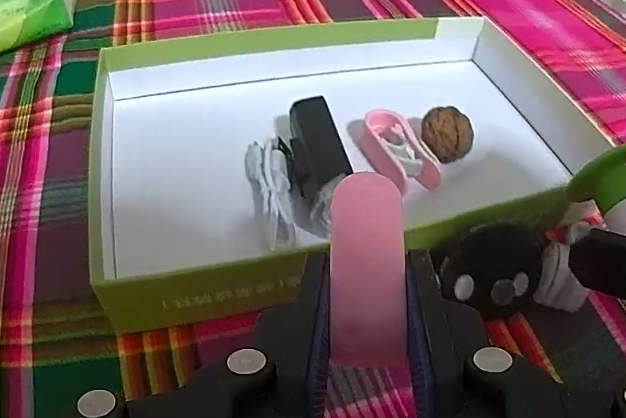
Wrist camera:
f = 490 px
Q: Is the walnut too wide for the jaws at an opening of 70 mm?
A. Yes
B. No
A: B
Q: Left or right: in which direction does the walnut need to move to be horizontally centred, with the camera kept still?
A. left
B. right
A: A
